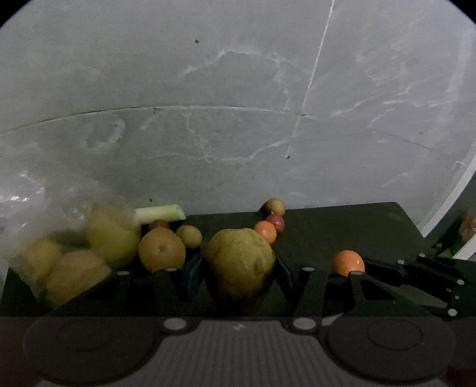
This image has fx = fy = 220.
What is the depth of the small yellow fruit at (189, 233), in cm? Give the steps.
True span: about 2.9 cm
Edge pixels: (183, 225), (198, 247)
Apparent span = sqrt((198 - 183)^2 + (247 - 225)^2) = 27 px
Depth = focal length * true span / apparent span = 220 * 2.9 / 27 = 23.6 cm
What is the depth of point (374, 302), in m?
0.07
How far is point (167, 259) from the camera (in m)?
0.20
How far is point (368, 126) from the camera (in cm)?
24.7
